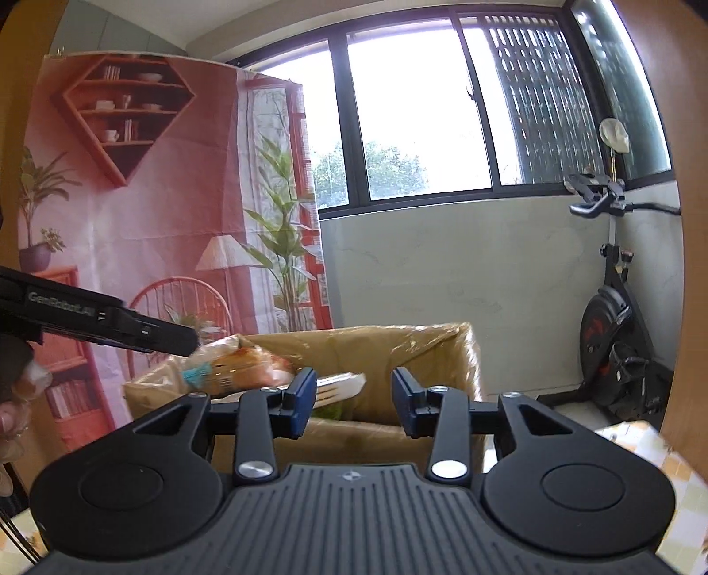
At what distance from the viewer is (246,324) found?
3.958 feet

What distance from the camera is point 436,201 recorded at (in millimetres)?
1606

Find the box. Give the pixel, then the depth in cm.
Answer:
(398,350), 35.0 cm

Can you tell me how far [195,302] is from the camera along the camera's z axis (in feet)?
3.463

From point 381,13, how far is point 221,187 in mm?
1545

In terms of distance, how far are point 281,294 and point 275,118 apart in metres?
0.782

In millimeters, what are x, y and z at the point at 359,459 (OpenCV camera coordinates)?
(4, 87, 157)

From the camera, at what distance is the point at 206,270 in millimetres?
1089

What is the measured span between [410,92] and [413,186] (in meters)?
0.575

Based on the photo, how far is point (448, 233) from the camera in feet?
4.970

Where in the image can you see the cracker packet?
[341,385]

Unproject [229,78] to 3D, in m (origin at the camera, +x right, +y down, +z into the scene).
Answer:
(-0.514, -0.904, 1.102)

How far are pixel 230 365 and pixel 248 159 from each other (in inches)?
43.55

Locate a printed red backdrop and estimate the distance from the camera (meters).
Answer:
[155, 221], 0.942 meters

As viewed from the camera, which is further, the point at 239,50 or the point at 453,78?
the point at 239,50

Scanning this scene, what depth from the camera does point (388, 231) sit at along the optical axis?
159.8 cm

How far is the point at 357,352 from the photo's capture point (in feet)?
1.208

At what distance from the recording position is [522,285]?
1.443m

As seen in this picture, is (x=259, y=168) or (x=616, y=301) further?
(x=259, y=168)

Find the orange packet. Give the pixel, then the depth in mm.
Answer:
(244, 372), 322 mm

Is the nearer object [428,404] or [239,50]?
[428,404]
